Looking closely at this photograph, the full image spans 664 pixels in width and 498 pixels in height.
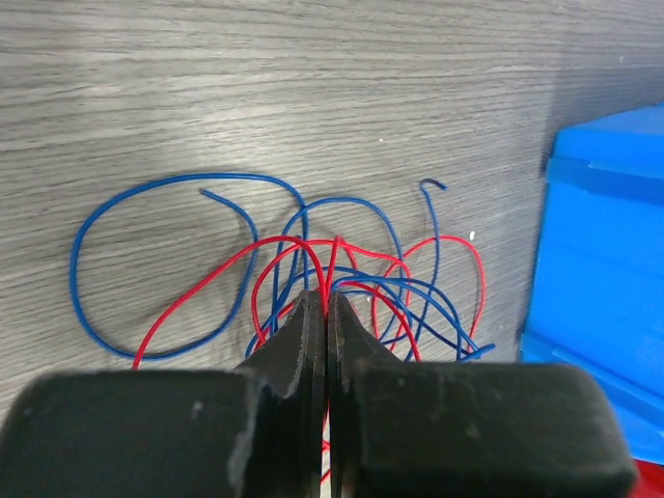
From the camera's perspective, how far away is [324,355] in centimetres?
8.9

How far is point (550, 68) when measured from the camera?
0.233 m

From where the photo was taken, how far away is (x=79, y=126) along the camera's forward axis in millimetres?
114

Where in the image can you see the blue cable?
[238,174]

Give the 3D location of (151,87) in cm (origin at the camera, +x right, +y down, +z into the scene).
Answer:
(-5.4, -4.9, 12.1)

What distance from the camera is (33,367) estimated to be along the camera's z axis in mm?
127

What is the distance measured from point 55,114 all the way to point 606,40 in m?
0.307

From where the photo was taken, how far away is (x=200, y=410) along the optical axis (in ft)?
0.104

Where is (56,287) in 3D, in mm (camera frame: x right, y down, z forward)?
(-85, 11, 123)

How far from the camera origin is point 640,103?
31.5cm

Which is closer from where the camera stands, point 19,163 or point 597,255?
point 19,163

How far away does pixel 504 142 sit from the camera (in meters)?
0.230

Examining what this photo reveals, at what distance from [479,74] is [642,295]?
0.533ft

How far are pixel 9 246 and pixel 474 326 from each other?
24.9cm

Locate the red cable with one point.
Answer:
(284, 240)

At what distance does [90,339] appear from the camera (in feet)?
0.440

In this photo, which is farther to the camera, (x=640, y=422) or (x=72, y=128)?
(x=640, y=422)

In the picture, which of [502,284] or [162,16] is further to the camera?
[502,284]

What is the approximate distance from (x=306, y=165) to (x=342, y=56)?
4.3cm
